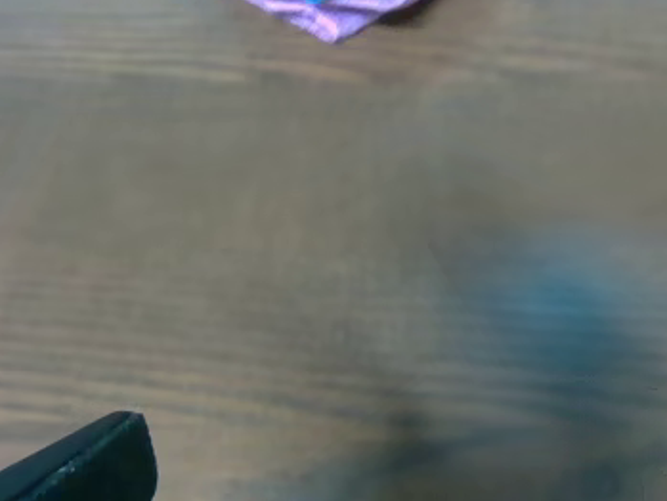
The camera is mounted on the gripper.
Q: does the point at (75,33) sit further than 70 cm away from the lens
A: No
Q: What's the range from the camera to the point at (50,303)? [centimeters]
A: 28 cm
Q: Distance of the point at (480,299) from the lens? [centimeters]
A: 25 cm
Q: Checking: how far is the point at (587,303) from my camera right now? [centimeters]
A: 24 cm
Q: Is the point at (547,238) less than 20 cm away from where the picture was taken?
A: No
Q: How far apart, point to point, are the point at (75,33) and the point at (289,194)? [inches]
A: 7 in
